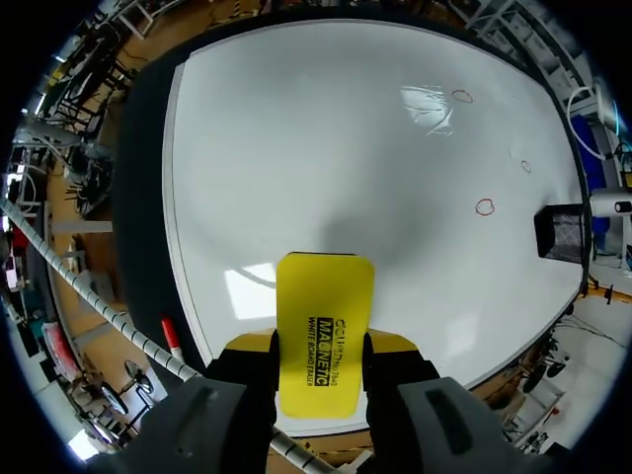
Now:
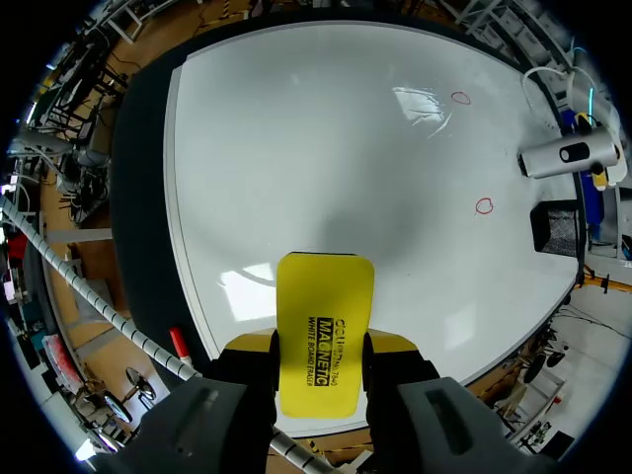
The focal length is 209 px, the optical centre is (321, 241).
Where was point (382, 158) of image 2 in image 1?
[381, 156]
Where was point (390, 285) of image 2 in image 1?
[387, 289]
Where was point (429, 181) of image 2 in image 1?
[429, 180]
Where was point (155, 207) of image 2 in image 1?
[153, 204]
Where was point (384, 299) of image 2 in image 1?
[381, 303]
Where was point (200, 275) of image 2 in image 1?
[194, 272]
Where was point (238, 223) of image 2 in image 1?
[232, 221]
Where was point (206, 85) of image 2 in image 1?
[207, 84]
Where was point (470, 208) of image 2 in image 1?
[471, 210]
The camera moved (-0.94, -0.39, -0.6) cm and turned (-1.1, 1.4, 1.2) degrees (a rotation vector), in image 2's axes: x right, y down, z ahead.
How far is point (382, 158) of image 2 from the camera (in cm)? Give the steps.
Match in image 1: (381, 156)
Lens distortion: too large to triangulate
Depth ~ 18.8 cm
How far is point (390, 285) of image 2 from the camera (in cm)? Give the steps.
Match in image 1: (387, 289)
Lens distortion: small
Corrected for the turn = (387, 289) rotated by (1.1, -1.4, -1.2) degrees = (382, 283)
Parallax in x = 382 - 390 = -8 px, too small to triangulate
Depth ~ 19.6 cm
